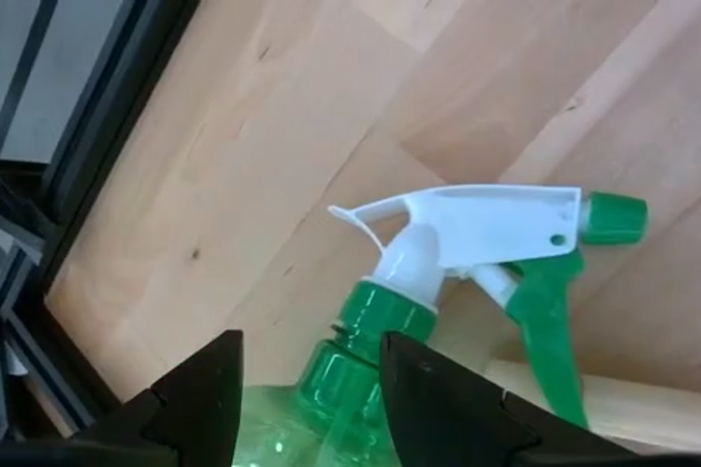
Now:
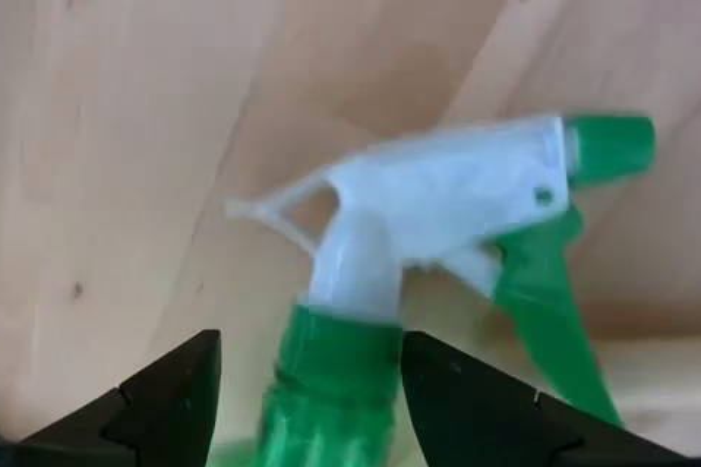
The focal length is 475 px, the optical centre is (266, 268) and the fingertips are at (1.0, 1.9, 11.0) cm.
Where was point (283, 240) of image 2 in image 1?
[362, 243]
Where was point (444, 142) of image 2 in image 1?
[494, 190]
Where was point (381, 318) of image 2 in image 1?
[422, 303]
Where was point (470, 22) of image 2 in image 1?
[531, 117]
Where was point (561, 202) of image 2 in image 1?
[569, 248]
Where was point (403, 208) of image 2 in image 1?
[454, 229]
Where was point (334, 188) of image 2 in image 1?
[408, 207]
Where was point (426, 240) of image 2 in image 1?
[466, 255]
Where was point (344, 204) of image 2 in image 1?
[413, 219]
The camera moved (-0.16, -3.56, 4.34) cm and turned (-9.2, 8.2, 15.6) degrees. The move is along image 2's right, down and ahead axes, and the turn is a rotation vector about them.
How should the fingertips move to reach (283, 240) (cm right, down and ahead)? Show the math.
Match in image 1: (362, 243)
Lens distortion: small
Without the rotation = (362, 243) rotated by (9.2, -8.2, -15.6) degrees = (274, 151)
Disparity in y = 151 - 240 = -89 px
Pixels from centre = 151 - 268 = -117 px
Depth = (focal length · move down - pixels from centre · move ahead) / disparity = (475 · (-3.56) - (-117) · 4.34) / (-89) = (-1691 - (-507.78)) / (-89) = -1183.22 / (-89) = 13.3 cm
Right of the camera = (x - centre x) · depth / focal length = (283 - 266) · 13.3 / 475 = 0.5 cm
Down from the camera = (y - centre y) · depth / focal length = (240 - 268) · 13.3 / 475 = -0.8 cm
Offset = (right, down, depth) - fingertips = (0.5, -0.8, 13.3) - (1.0, 1.9, 11.0) = (-0.5, -2.7, 2.3) cm
Is that point where the fingertips would close? no
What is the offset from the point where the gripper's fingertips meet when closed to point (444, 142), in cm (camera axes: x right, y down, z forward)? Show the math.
Match in image 1: (494, 190)
Lens distortion: small
Without the rotation = (494, 190) rotated by (9.2, -8.2, -15.6) degrees = (386, 66)
Disparity in y = 66 - 142 = -76 px
Pixels from centre = 66 - 268 = -202 px
Depth = (focal length · move down - pixels from centre · move ahead) / disparity = (475 · (-3.56) - (-202) · 4.34) / (-76) = (-1691 - (-876.68)) / (-76) = -814.32 / (-76) = 10.7 cm
Right of the camera = (x - centre x) · depth / focal length = (444 - 266) · 10.7 / 475 = 4.0 cm
Down from the camera = (y - centre y) · depth / focal length = (142 - 268) · 10.7 / 475 = -2.8 cm
Offset = (right, down, depth) - fingertips = (4.0, -2.8, 10.7) - (1.0, 1.9, 11.0) = (3.0, -4.7, -0.3) cm
Is that point where the fingertips would close? no
